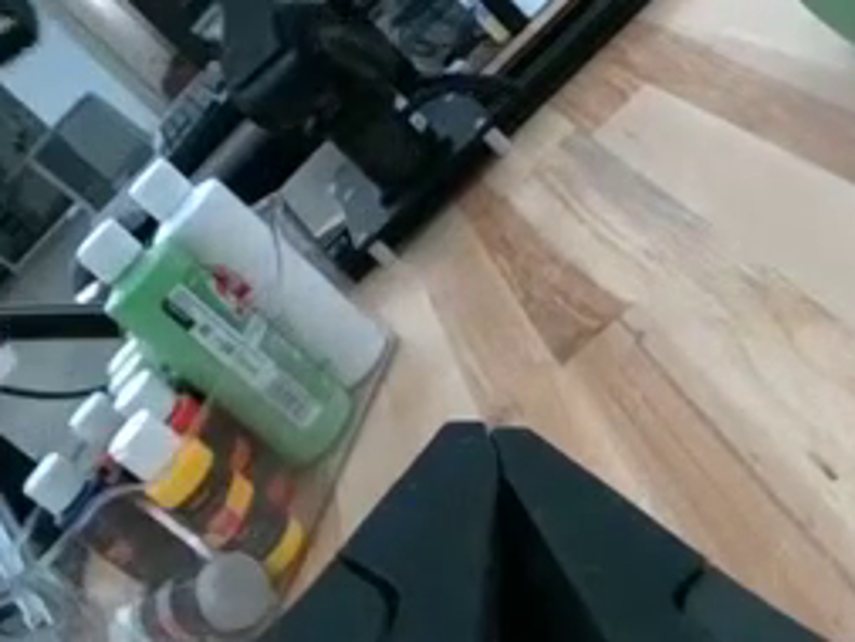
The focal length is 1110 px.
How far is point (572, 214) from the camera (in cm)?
57.8
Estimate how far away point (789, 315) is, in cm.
38.7
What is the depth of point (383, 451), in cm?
54.7
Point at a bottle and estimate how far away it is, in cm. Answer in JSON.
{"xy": [221, 346], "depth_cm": 58.5}
